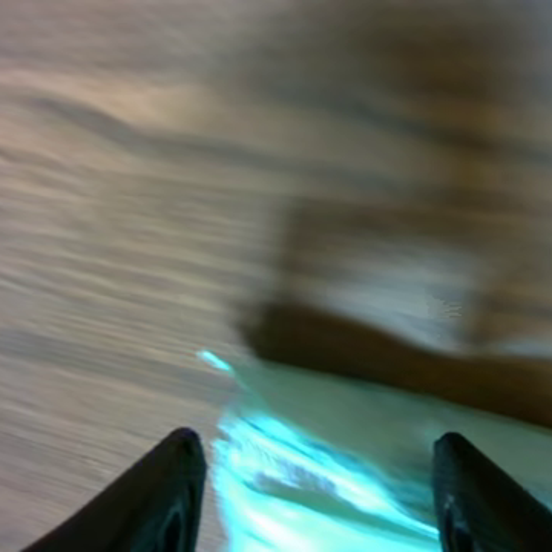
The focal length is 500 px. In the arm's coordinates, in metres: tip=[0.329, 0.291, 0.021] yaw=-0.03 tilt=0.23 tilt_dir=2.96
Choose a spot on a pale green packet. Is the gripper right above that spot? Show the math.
Pale green packet: pixel (324, 446)
Where the gripper would land: (347, 378)
Offset right in the image ≈ -0.004 m
Offset up in the image ≈ -0.013 m
Image right, in the arm's axes = (cos(yaw), sin(yaw)) = (cos(-0.03), sin(-0.03)) = (1.000, -0.030)
Image up, in the arm's axes = (-sin(yaw), cos(yaw)) = (0.030, 1.000)
Move = offset right × image right + offset up × image up = -0.004 × (1.000, -0.030) + (-0.013) × (0.030, 1.000) = (-0.004, -0.013) m
New position = tip + move = (0.329, 0.291) + (-0.004, -0.013) = (0.325, 0.278) m
Length of the move = √((-0.004)² + (-0.013)²) = 0.014 m
Lined up (within 0.02 m)? 0.014 < 0.02, so yes
